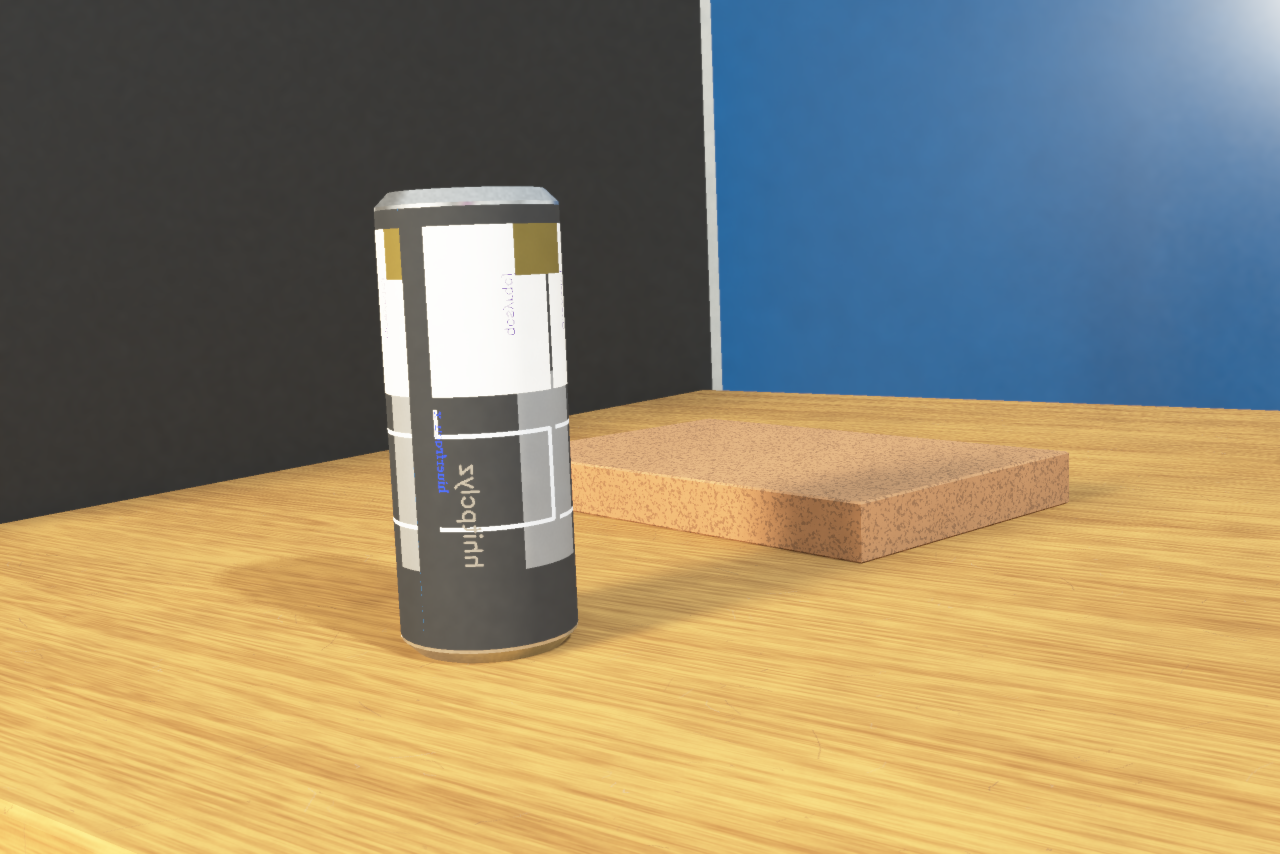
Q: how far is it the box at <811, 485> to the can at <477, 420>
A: Straight line: 18.6 cm.
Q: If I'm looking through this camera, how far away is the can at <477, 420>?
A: Approximately 37.3 cm.
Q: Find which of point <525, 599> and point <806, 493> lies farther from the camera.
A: Point <806, 493> is the more distant one.
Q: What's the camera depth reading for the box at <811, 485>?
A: The camera is 52.0 cm from the box at <811, 485>.
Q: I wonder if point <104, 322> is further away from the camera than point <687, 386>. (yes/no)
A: no
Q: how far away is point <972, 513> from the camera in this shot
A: Estimated at 53.1 cm.
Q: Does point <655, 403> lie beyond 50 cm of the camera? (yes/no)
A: yes
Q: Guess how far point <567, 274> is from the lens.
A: About 95.3 cm.
